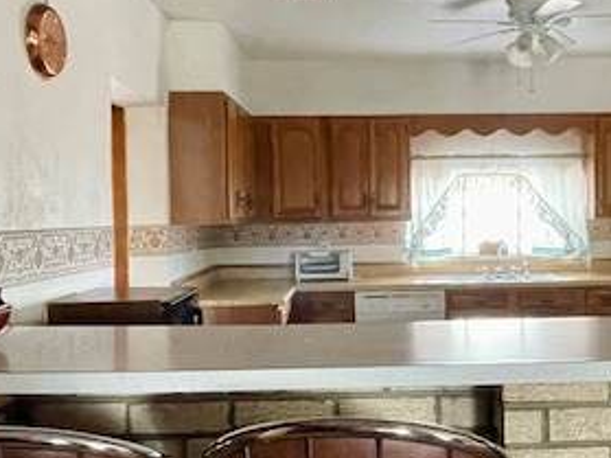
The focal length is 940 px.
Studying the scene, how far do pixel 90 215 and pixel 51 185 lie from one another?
0.45 m

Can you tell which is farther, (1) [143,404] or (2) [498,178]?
(2) [498,178]

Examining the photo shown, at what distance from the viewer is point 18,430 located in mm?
1353

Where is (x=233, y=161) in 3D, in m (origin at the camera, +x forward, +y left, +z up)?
(5.25, 0.38, 0.36)

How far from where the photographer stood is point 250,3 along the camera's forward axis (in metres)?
4.73

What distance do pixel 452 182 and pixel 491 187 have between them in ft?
0.93

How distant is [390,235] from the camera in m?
6.44

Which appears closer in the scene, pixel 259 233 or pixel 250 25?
pixel 250 25

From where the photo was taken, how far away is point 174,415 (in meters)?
1.84

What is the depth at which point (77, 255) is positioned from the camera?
3.41 metres

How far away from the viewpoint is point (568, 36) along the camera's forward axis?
5.33 metres

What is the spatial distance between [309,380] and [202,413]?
1.38ft

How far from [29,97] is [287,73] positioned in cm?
349

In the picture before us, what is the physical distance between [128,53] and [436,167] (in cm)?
295

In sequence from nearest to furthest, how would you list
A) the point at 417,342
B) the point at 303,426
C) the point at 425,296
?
the point at 303,426, the point at 417,342, the point at 425,296

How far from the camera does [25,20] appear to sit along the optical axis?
2.92m

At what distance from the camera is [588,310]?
18.8 ft

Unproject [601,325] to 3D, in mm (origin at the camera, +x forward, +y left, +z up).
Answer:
(2007, -654, -211)

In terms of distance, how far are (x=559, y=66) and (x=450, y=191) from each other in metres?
1.12

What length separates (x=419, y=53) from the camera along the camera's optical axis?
6.02 m

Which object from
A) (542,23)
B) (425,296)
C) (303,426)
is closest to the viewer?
(303,426)

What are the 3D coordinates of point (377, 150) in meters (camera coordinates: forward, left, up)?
(6.23, -0.48, 0.51)
